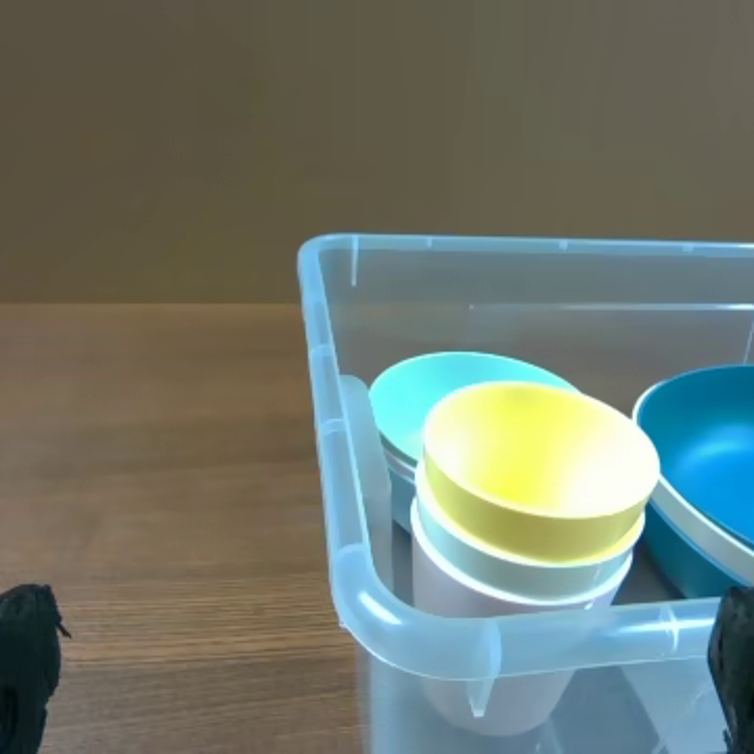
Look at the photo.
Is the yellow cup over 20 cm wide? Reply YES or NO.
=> NO.
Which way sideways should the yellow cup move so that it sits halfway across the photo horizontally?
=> Left.
